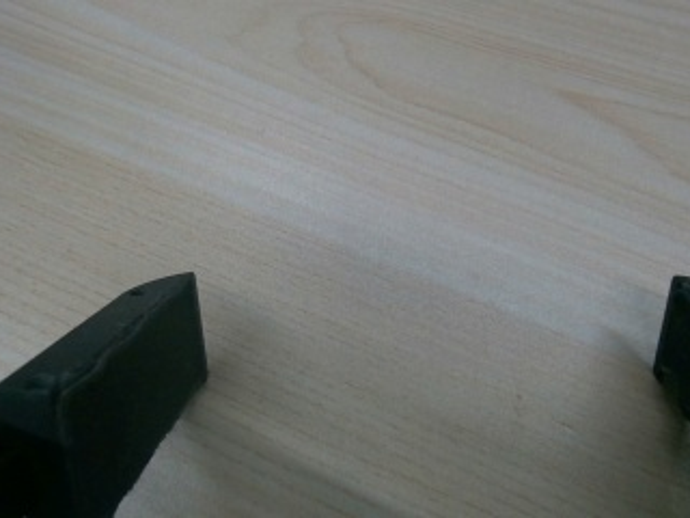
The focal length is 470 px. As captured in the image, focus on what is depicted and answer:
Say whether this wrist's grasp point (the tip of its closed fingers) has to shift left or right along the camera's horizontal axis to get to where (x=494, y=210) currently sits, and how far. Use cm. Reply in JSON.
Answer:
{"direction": "right", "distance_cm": 1.8}

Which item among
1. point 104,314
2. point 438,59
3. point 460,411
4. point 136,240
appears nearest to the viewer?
point 104,314

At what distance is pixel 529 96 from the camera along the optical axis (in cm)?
12.9

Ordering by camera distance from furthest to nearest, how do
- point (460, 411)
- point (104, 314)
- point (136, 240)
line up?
point (136, 240), point (460, 411), point (104, 314)

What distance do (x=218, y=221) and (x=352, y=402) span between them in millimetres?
55

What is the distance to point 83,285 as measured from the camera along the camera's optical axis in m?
0.113

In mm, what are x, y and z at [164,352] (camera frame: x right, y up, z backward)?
(-27, -14, -74)

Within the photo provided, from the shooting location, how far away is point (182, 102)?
137mm

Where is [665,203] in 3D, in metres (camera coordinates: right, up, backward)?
(0.080, 0.014, -0.110)

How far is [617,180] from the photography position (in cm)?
11.4

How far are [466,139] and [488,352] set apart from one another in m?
0.058

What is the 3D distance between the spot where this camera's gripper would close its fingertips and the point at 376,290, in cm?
1.3

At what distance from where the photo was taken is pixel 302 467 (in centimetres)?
9.1

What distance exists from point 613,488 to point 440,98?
10.3 cm

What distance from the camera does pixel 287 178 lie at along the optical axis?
0.122m

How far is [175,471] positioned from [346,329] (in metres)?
0.043

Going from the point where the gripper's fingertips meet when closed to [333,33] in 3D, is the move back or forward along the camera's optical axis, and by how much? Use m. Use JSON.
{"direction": "forward", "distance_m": 0.035}

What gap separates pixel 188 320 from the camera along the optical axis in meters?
0.080

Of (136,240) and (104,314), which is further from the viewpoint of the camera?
(136,240)

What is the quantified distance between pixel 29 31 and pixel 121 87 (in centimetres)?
4.3

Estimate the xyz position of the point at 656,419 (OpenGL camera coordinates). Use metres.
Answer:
(0.063, -0.032, -0.089)

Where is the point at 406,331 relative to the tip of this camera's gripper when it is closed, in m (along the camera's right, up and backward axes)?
(-0.006, -0.009, 0.010)

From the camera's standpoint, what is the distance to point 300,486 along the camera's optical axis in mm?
90

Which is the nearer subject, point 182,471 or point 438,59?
point 182,471

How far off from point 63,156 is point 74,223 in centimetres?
2.3

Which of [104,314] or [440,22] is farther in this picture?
[440,22]

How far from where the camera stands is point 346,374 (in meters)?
0.098
